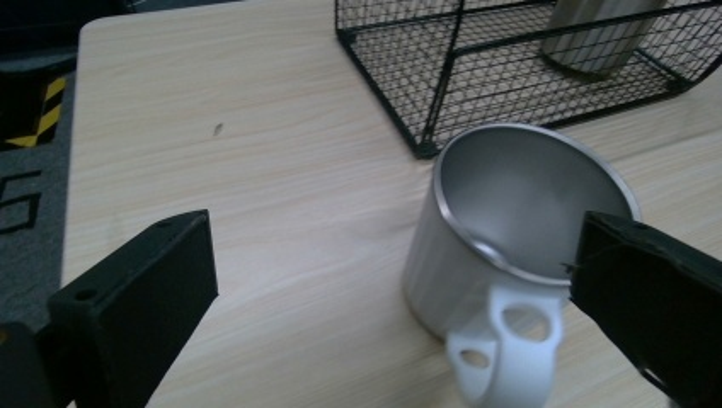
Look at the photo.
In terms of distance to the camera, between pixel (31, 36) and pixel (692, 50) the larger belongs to pixel (31, 36).
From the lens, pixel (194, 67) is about 35.7 centimeters away.
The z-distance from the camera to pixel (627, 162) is 31.4 centimeters.
